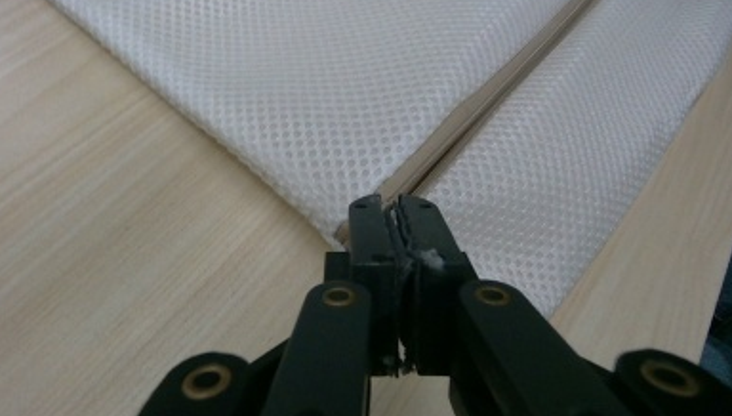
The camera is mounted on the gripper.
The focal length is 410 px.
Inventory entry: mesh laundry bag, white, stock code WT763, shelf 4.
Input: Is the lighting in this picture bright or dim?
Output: The lighting is fairly dim and soft, with the corners looking a bit darker.
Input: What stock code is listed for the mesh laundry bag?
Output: The listed stock code is WT763.
Input: Let me know the depth of the zipper at column 485, row 90. Round it. Say it as you would aloud.
Output: Eighteen centimetres
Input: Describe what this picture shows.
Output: A black gripper with its jaws together is in front of a white mesh fabric item with a beige strip along it, lying on a light wood-grain surface.
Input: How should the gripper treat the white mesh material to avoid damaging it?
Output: Grip gently and avoid snagging the mesh.
